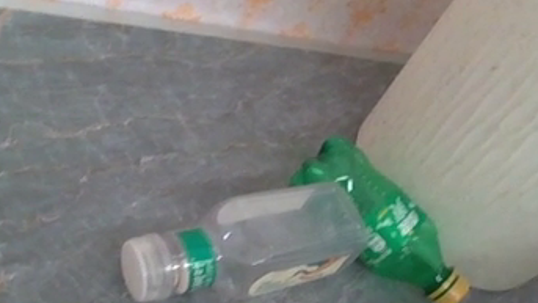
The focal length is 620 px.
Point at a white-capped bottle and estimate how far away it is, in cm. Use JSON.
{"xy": [259, 244], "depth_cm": 39.6}
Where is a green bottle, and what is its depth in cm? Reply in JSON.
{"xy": [403, 244], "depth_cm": 46.4}
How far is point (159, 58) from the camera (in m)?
0.536
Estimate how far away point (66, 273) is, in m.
0.377
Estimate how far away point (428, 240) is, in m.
0.473
